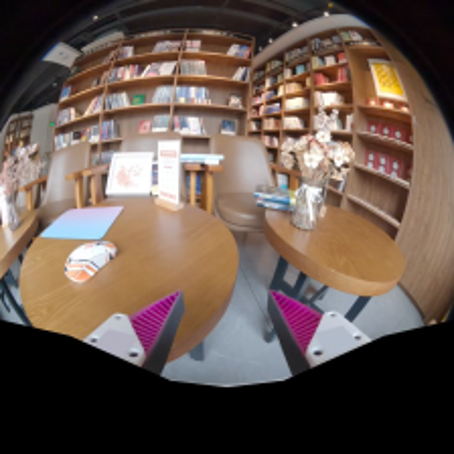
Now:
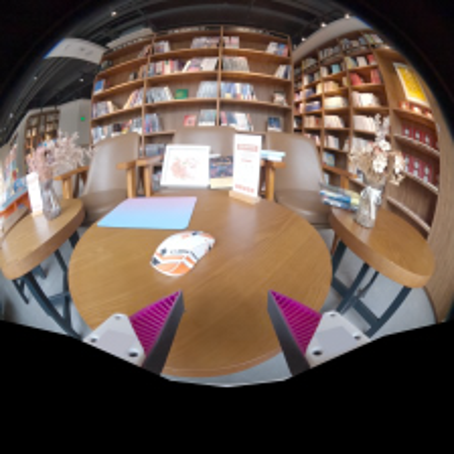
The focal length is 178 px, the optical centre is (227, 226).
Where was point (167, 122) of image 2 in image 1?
[123, 128]
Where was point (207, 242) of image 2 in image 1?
[108, 251]
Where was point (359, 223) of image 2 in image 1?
[295, 226]
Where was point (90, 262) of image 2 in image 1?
[32, 269]
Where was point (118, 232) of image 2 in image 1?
[53, 242]
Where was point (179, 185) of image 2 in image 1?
[122, 193]
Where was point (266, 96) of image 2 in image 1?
[222, 99]
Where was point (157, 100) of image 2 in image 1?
[114, 106]
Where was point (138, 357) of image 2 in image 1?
on the gripper
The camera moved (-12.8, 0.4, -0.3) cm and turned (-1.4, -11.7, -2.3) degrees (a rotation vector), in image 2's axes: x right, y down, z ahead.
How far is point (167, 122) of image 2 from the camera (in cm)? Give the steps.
In image 1: (123, 128)
Lens distortion: too large to triangulate
Estimated depth ~ 188.1 cm
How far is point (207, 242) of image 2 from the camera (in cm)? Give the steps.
In image 1: (108, 251)
Lens distortion: too large to triangulate
Estimated depth ~ 31.7 cm
